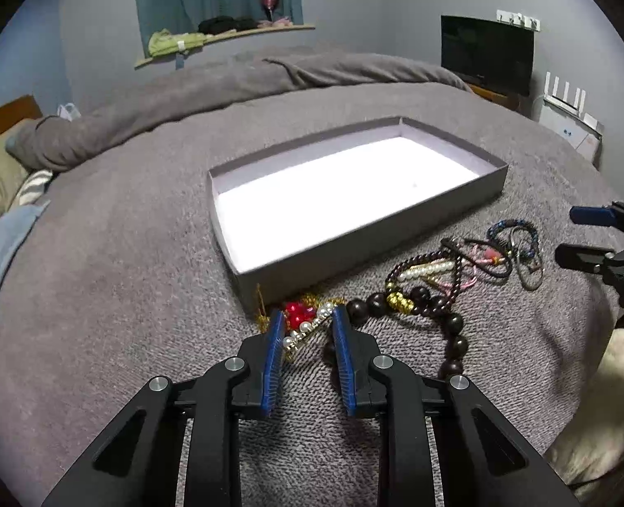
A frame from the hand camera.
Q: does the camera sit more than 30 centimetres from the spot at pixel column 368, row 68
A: Yes
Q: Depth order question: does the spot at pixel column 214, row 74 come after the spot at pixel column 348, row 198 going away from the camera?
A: Yes
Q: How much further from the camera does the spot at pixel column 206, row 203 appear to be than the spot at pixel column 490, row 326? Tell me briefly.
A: by 14 centimetres
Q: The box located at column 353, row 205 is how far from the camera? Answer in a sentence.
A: The camera is 24 centimetres from the box located at column 353, row 205.
